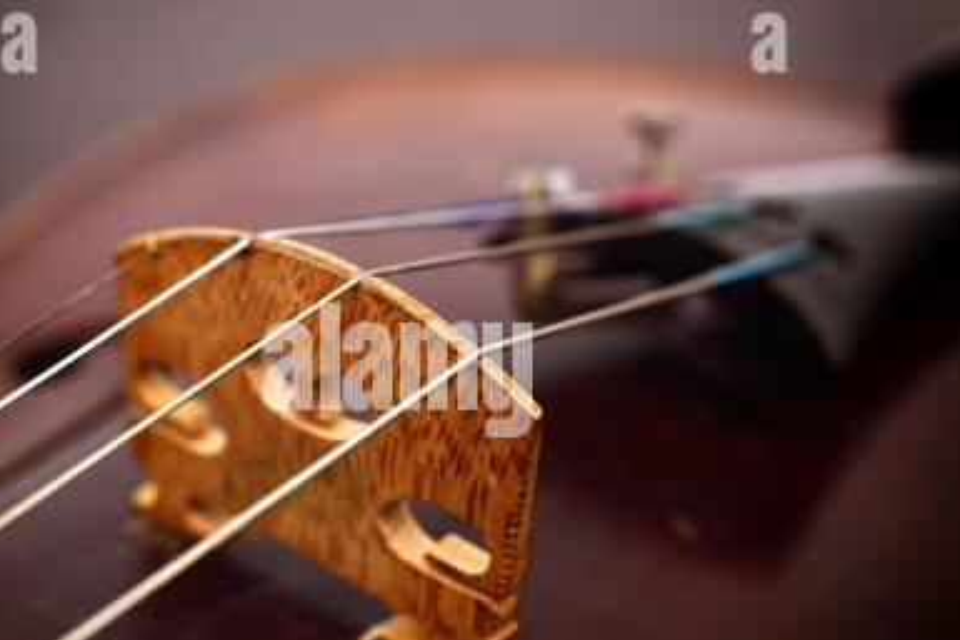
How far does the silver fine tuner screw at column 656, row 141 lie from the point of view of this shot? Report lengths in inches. 7.4 in
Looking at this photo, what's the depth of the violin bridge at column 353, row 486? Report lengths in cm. 12.5 cm
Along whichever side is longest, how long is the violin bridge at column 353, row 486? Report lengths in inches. 1.7 in
